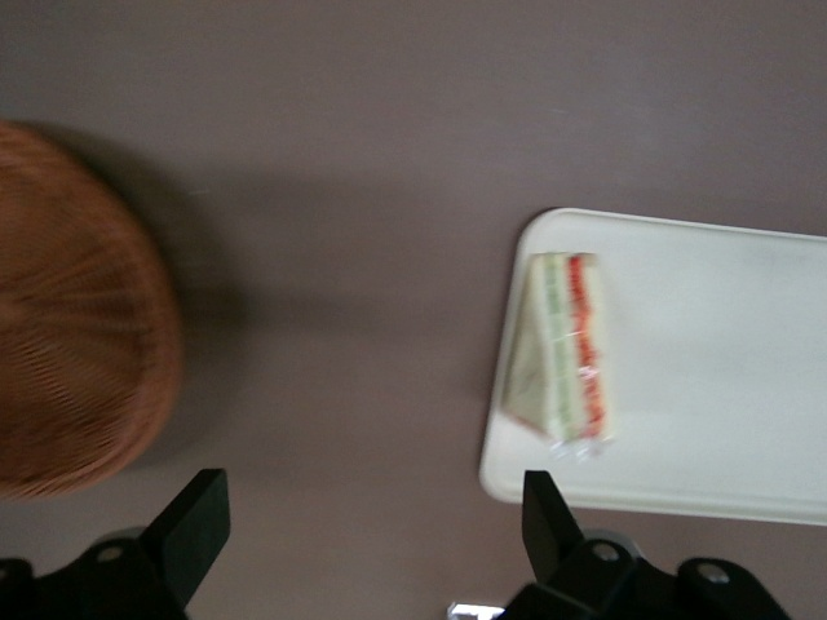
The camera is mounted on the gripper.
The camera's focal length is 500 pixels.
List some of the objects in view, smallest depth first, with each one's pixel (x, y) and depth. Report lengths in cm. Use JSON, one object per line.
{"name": "wrapped sandwich", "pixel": [554, 386], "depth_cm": 35.4}
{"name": "brown wicker basket", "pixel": [91, 351], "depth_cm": 40.1}
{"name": "white tray", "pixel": [716, 354], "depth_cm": 42.4}

